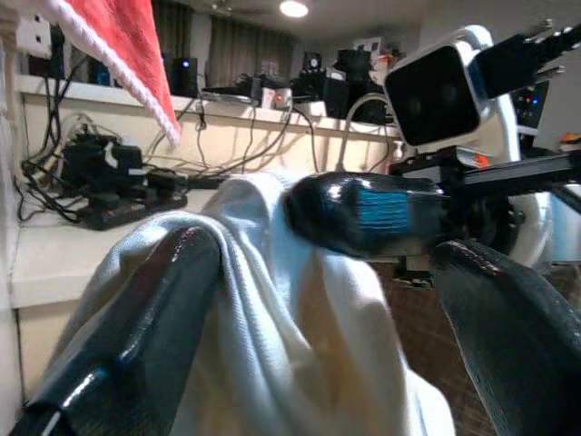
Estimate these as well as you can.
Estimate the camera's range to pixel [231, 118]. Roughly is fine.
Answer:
40 inches
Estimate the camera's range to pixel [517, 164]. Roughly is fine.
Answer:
5 inches
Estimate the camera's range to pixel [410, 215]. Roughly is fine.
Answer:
5 inches
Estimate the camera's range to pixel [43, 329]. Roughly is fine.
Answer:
18 inches
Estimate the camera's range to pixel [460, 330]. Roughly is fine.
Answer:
3 inches
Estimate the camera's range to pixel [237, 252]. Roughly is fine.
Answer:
4 inches
